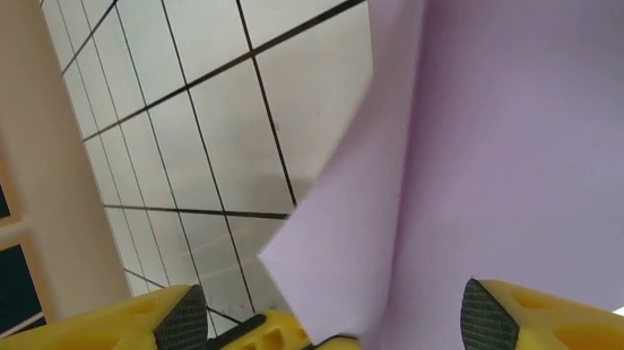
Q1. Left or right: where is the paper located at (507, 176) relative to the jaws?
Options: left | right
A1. right

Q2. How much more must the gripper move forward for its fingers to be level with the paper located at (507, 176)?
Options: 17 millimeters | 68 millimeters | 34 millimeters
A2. 68 millimeters

